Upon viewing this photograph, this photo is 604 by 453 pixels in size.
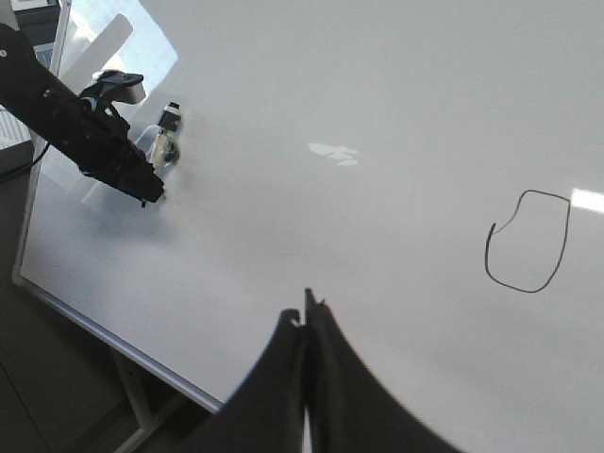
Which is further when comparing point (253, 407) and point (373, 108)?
point (373, 108)

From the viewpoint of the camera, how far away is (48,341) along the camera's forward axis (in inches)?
40.83

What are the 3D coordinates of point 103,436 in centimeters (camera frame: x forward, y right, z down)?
(121.4, -50.6, 57.2)

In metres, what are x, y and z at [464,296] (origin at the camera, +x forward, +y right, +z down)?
(0.403, 0.143, 0.070)

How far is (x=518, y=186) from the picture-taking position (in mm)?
387

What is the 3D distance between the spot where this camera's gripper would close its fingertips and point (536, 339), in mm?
320

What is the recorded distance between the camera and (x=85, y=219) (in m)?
0.70

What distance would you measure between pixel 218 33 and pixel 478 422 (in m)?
0.51

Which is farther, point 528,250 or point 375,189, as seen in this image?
point 375,189

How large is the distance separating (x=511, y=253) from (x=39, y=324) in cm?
98.6

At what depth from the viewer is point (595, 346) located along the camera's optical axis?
1.141ft

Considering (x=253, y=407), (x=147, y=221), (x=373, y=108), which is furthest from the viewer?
(x=147, y=221)

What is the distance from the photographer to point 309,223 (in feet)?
1.62

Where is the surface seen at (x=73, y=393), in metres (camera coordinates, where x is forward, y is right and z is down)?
(1.120, -0.539, 0.423)

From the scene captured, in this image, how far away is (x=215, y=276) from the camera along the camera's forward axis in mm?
559

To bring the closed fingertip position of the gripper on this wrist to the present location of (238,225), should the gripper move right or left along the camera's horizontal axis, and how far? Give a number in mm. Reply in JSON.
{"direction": "left", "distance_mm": 74}

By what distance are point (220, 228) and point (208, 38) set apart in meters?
0.24

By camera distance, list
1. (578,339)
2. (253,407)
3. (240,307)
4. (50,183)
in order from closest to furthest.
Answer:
(253,407) → (578,339) → (240,307) → (50,183)

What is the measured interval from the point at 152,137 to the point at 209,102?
10.7 cm

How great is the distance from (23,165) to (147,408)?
695mm

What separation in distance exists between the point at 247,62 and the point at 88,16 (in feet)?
1.14

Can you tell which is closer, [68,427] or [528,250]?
[528,250]

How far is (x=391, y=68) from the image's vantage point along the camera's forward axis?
0.46 m

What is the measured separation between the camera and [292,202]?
50.9cm

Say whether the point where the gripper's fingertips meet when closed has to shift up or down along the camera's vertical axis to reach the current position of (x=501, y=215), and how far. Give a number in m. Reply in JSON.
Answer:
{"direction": "up", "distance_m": 0.032}

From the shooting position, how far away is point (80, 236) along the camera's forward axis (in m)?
0.71

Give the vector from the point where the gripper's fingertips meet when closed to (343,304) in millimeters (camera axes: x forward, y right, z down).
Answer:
(349, 41, 57)
